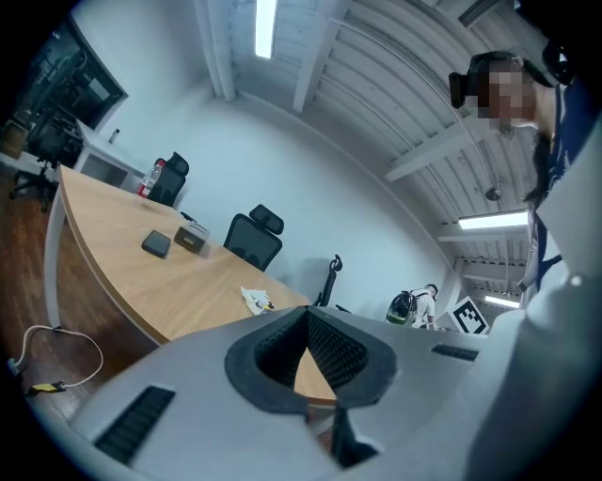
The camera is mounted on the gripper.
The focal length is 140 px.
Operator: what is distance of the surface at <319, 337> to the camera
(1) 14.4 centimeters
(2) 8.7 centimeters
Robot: 2
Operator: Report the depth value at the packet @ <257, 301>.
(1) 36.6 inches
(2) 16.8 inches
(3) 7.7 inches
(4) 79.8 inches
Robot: 2
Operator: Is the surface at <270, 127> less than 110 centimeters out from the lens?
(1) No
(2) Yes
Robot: 1
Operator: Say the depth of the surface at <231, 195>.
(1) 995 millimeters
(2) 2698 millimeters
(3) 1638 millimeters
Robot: 3
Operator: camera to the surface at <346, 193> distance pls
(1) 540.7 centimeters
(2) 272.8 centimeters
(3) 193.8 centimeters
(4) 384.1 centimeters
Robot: 3
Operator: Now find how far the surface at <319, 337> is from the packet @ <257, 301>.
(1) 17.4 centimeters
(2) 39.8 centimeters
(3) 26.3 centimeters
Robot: 2
